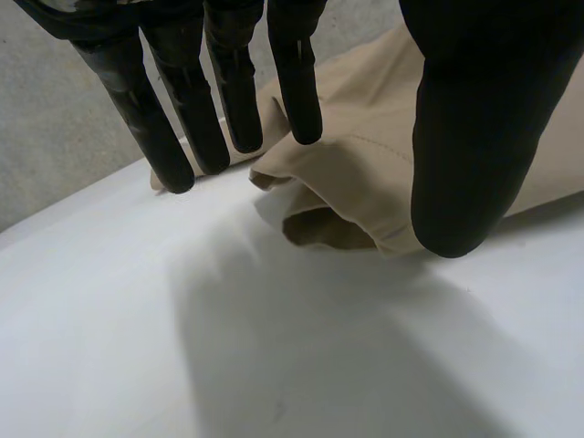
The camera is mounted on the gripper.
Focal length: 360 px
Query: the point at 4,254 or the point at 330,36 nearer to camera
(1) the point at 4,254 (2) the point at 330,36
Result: 1
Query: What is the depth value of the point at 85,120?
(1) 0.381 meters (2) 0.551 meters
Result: 2
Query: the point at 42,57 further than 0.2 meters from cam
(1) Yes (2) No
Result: 1
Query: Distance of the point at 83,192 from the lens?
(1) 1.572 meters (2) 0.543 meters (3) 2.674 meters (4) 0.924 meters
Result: 2
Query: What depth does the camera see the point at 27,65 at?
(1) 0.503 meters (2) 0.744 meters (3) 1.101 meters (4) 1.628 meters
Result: 1
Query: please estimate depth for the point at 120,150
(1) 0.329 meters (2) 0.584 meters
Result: 2
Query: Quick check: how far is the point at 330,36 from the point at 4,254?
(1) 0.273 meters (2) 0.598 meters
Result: 2
